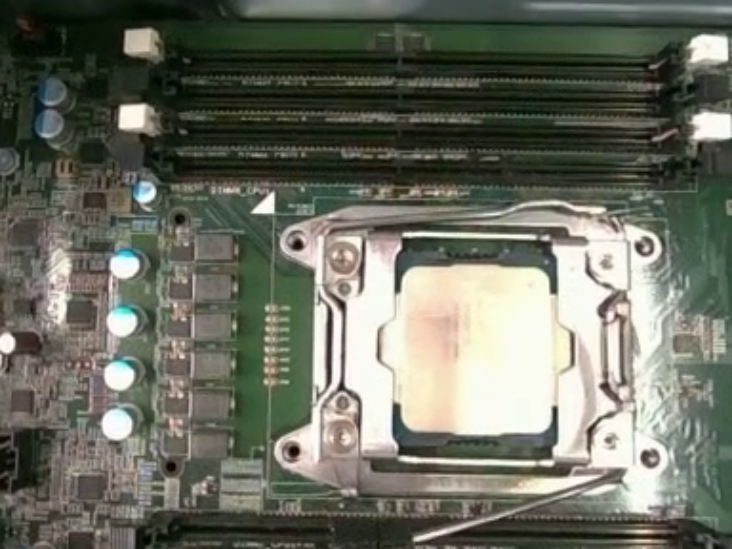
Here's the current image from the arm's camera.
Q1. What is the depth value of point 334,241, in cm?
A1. 20.1 cm

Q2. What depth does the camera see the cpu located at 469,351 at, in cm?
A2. 19.6 cm

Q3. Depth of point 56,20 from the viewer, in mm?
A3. 206 mm

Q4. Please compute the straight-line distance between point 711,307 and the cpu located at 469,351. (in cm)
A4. 6.8 cm

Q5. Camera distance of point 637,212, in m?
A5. 0.209 m

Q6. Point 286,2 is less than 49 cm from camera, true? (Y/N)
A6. Y

